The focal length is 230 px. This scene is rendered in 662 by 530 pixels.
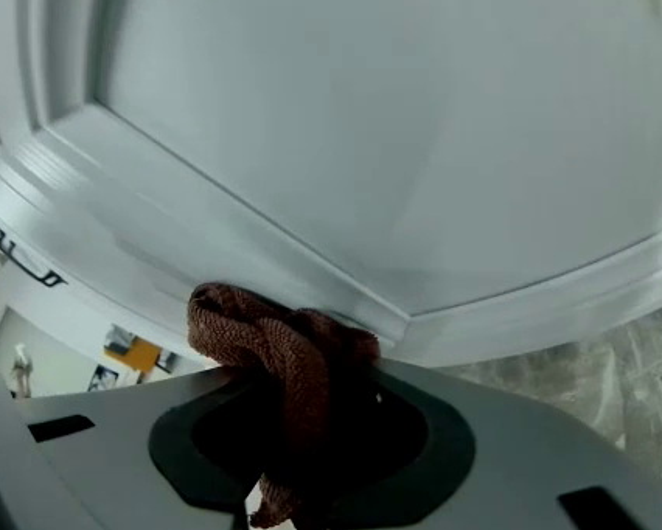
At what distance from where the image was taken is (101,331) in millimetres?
1239

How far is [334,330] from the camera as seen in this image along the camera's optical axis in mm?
101

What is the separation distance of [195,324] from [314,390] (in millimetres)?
59

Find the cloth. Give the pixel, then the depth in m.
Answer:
(282, 366), 0.087 m

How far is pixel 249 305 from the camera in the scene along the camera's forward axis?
0.103 metres

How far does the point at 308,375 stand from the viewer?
8.7cm

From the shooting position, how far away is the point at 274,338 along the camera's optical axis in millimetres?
90

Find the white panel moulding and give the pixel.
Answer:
(275, 265)

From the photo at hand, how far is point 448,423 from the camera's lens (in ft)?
0.195

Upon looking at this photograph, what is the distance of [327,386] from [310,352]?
0.017 metres

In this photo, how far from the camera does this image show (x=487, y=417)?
0.059m

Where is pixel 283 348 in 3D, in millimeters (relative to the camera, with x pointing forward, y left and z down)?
(88, 18, 33)

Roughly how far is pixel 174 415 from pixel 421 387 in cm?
7.9

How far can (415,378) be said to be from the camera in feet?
0.272

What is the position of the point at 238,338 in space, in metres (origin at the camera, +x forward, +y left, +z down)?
(0.092, 0.038, 0.031)
